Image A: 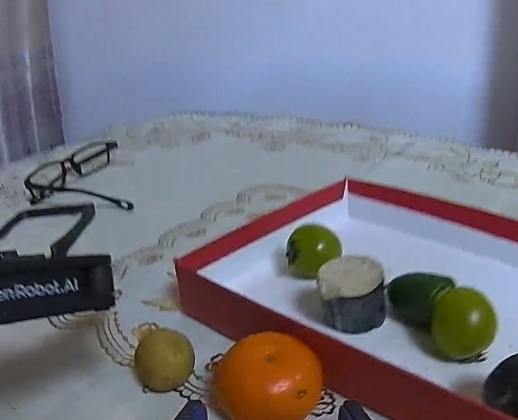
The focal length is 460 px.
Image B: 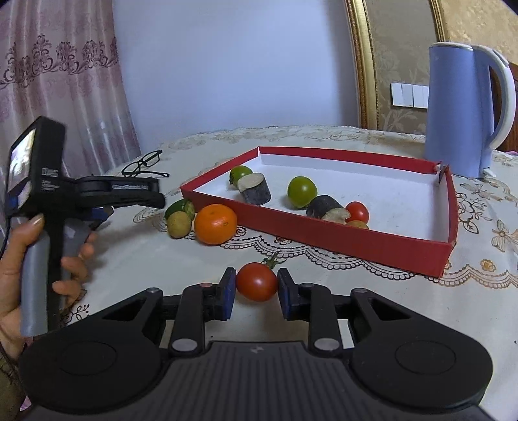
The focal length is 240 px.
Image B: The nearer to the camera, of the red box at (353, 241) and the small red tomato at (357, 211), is the red box.
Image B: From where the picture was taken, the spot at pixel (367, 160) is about 32.5 cm away.
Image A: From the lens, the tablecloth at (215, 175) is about 51.5 cm away.
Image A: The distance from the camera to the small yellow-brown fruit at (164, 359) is 20.2 cm.
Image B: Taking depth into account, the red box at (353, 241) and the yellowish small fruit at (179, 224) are 18.3 cm apart.
